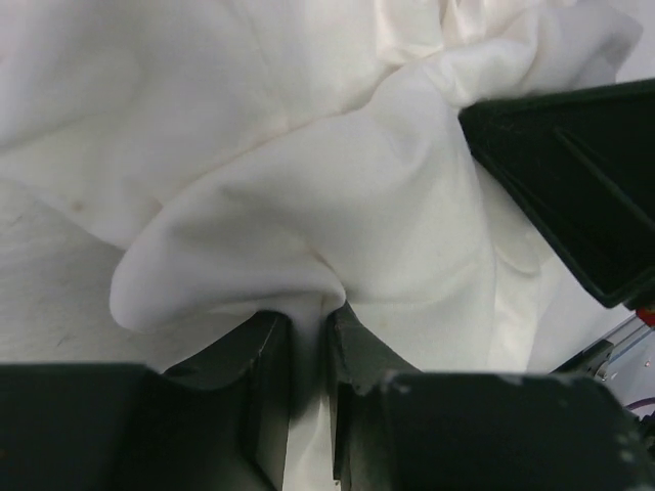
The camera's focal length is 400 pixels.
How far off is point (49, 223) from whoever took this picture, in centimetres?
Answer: 10.9 cm, roughly.
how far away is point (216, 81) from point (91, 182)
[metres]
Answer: I'd say 0.040 m.
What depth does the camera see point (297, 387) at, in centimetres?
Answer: Approximately 12.1 cm.
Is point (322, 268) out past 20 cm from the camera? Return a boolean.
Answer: false
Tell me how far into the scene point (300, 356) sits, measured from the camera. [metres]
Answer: That's 0.118 m.
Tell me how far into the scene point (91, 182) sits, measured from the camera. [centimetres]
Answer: 9.9 cm from the camera.
